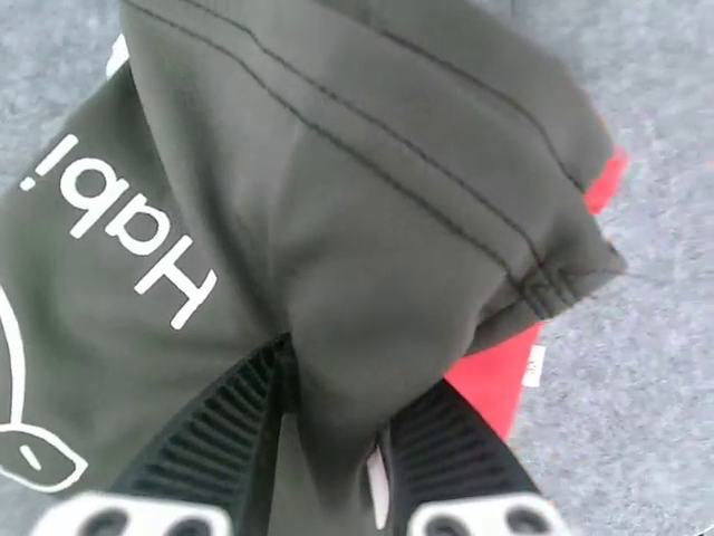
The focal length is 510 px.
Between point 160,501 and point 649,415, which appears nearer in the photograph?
point 160,501

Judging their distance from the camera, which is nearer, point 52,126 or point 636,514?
point 52,126

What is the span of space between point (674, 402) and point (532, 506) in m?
0.24

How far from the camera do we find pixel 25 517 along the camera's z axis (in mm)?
220

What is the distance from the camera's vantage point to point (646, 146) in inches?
9.65

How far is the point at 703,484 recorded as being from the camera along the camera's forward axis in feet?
0.91

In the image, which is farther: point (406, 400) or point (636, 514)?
point (636, 514)

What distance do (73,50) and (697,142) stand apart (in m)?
0.28

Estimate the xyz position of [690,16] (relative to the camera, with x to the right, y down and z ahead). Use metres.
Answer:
(0.161, -0.118, 0.240)

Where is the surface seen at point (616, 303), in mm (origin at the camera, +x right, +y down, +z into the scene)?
(132, 20, 254)

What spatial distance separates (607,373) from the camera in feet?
0.85

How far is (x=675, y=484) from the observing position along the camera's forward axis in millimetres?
275

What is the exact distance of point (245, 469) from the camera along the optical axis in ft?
0.29

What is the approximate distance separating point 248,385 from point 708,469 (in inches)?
11.40

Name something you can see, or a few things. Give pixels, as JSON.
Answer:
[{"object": "red shirt", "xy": [502, 375]}]

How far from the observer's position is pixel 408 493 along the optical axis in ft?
0.27

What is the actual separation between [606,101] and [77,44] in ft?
0.75

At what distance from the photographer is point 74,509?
71 millimetres
